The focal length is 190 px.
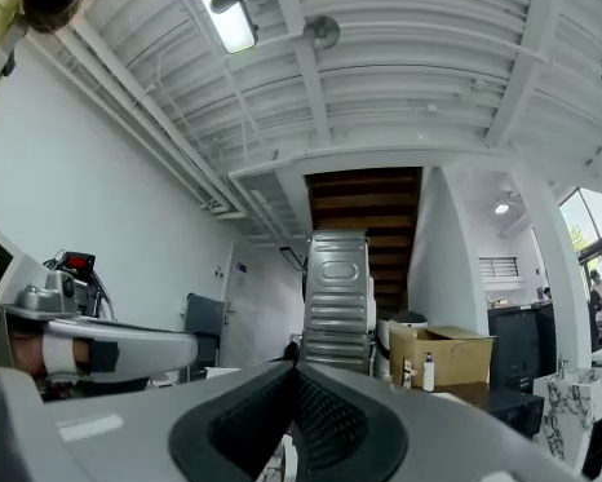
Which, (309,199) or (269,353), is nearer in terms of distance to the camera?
(309,199)

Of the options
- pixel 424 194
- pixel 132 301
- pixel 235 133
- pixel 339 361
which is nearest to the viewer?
pixel 339 361

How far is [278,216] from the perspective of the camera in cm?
271.5

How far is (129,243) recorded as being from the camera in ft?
4.819

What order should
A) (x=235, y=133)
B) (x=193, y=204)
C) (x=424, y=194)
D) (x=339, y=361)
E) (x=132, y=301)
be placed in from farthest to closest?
(x=193, y=204), (x=424, y=194), (x=235, y=133), (x=132, y=301), (x=339, y=361)

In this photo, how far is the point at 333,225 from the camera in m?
2.399

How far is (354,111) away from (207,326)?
8.606 feet

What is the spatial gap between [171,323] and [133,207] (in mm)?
1246

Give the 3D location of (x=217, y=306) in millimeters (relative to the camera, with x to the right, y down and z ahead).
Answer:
(-1033, 795, 2209)

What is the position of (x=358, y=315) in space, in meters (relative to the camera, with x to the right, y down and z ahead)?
(0.416, 0.529, 1.306)

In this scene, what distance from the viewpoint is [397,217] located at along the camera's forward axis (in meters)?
2.228

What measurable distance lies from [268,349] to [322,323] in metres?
2.960

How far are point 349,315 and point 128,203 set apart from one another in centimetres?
216.4

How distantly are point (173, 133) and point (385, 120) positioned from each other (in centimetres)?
185.8

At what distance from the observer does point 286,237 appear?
316.1cm

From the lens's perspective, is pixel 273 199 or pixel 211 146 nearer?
pixel 211 146

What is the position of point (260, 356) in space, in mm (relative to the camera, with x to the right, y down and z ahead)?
(-793, 2212, 3345)

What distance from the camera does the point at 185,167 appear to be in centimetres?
178.7

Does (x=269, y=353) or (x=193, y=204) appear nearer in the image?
(x=193, y=204)

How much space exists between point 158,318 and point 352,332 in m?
1.853

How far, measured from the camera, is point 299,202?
7.757 ft

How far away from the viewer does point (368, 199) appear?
7.131 ft

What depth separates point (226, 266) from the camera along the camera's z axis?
2788mm
